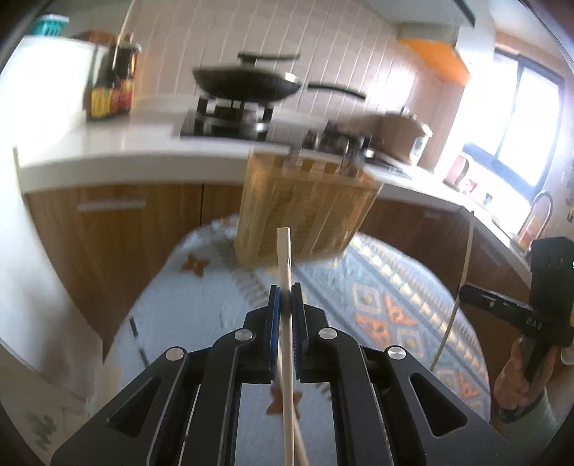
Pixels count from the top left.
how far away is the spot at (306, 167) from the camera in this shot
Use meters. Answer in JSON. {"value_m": 0.307}
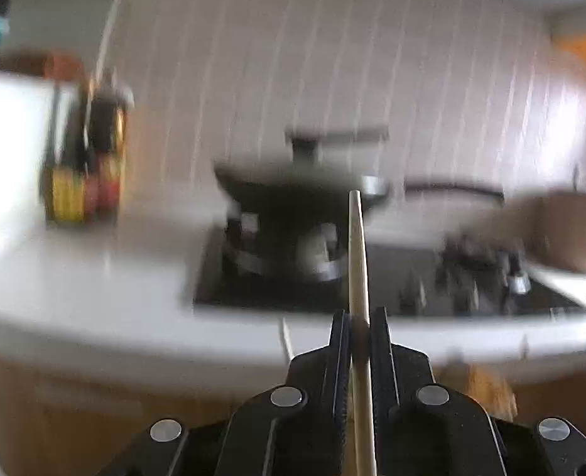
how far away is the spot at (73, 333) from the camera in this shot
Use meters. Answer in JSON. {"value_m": 0.345}
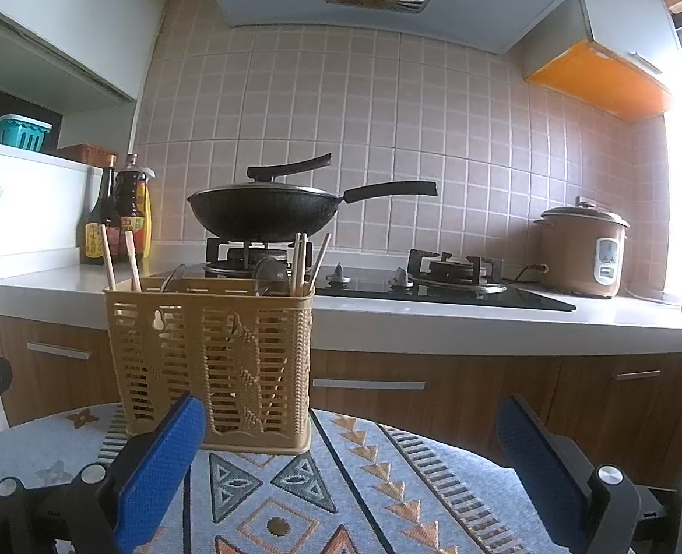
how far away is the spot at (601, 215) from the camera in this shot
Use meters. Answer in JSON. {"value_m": 0.748}
